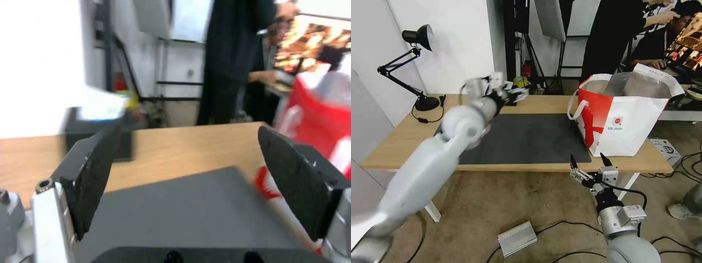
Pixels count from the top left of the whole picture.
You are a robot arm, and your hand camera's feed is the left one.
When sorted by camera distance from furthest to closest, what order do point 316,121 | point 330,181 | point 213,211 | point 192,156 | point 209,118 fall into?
point 209,118 → point 192,156 → point 213,211 → point 316,121 → point 330,181

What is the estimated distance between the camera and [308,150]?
9.3 centimetres

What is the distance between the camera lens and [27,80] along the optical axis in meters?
0.526

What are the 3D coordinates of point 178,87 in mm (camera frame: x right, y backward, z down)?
(73, -3049, -571)

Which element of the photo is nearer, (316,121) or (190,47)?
(316,121)

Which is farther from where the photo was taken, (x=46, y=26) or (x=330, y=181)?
(x=46, y=26)

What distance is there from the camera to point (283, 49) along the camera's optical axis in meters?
1.640

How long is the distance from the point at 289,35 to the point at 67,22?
1777 millimetres

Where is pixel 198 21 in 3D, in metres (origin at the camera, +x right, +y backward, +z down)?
(0.366, -2.667, -1.246)

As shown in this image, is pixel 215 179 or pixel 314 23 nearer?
pixel 215 179

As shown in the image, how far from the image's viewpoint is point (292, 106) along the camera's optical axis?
39.2cm

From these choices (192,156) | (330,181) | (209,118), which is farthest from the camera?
(209,118)

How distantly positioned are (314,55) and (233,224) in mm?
1482

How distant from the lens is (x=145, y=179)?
0.521 m

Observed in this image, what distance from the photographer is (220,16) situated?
3.588 ft

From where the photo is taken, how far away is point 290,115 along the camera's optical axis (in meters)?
0.378

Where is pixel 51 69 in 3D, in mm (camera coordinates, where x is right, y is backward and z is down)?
(-373, -537, -142)

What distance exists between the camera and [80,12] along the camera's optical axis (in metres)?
0.585

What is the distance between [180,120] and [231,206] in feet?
7.246

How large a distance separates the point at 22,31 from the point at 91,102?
23.6cm

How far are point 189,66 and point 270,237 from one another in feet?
8.823

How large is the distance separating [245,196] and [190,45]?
8.407 ft

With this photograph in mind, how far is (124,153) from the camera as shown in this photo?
53.3cm
